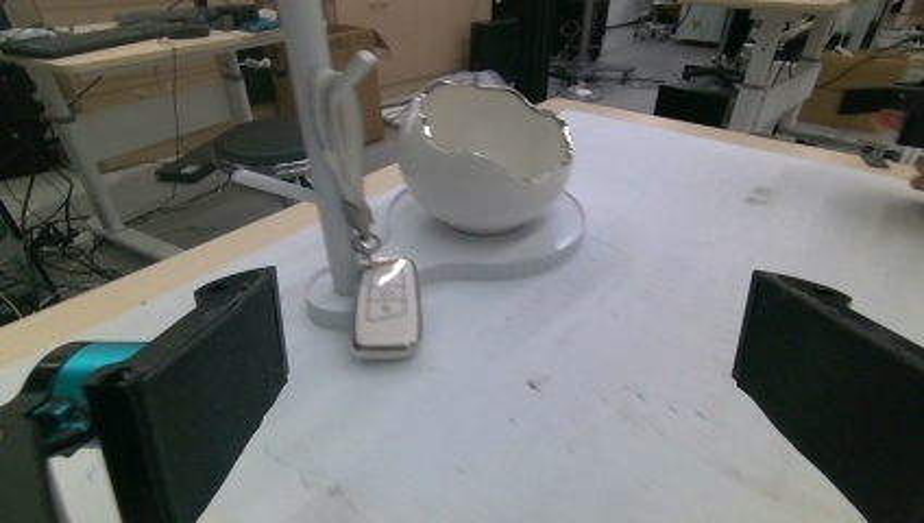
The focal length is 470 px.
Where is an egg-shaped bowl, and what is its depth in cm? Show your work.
Pixel: (487, 164)
Endpoints: (408, 107), (551, 204)
Apparent size = sqrt((551 - 408)^2 + (204 - 107)^2) = 173 px
True size ≈ 12.5 cm
Depth = focal length * true size / apparent size = 470 * 12.5 / 173 = 34.0 cm
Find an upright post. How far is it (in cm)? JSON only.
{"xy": [306, 131], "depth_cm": 25.3}
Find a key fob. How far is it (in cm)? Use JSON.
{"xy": [386, 306], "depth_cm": 29.2}
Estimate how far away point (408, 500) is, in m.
0.210
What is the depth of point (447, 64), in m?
3.129
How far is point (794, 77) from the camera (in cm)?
204.1
